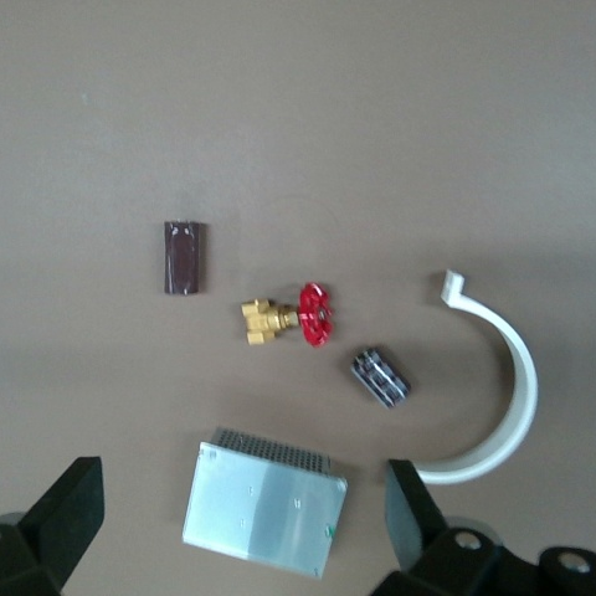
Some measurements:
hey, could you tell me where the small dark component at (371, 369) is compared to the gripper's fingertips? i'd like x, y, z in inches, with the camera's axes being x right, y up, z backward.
(3.6, 0.3, -9.2)

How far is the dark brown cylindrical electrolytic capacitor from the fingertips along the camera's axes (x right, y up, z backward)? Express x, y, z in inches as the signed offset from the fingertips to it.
(-2.6, 4.7, -9.4)

